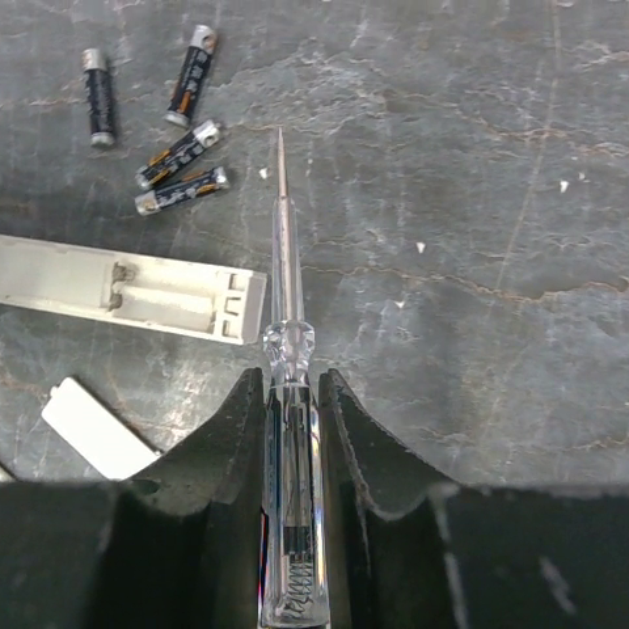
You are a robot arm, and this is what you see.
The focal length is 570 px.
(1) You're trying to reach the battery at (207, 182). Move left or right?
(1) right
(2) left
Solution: (2)
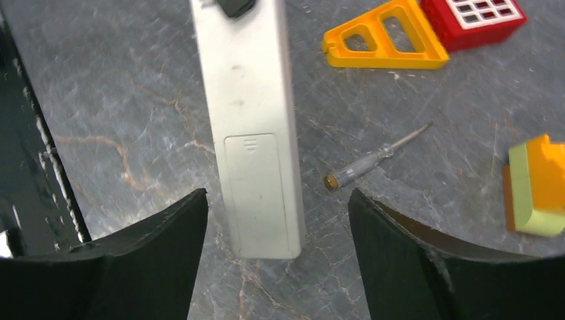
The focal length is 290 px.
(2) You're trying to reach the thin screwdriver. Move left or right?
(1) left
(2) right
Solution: (2)
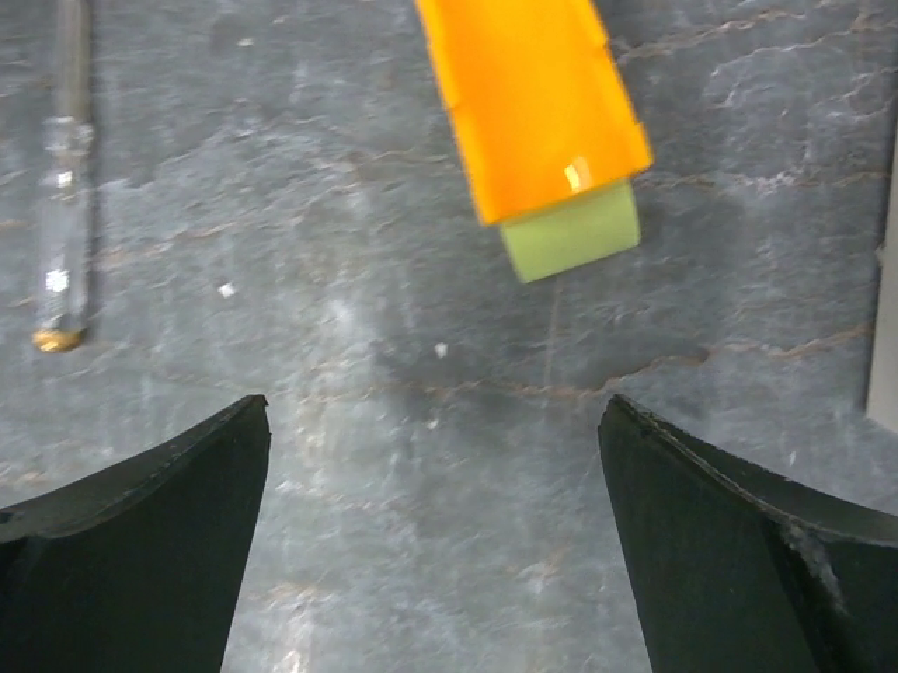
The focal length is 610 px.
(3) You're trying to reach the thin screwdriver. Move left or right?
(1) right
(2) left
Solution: (2)
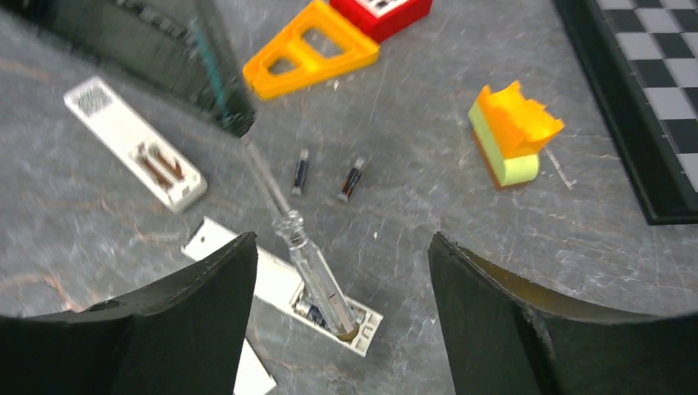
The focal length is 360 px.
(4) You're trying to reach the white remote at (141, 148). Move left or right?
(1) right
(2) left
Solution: (2)
